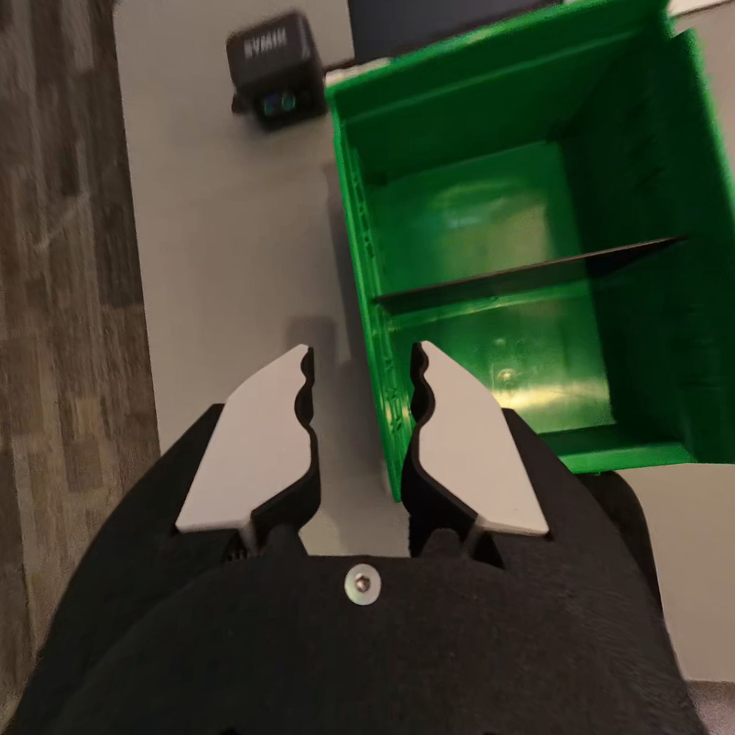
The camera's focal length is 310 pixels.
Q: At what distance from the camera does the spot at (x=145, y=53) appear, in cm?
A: 35 cm
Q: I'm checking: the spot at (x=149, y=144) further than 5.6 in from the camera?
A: Yes
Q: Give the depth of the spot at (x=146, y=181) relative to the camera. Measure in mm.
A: 345 mm
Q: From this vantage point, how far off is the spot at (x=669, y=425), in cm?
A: 22 cm
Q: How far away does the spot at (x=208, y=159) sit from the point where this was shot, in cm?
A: 33 cm
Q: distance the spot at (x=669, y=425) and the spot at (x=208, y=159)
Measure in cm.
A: 49 cm
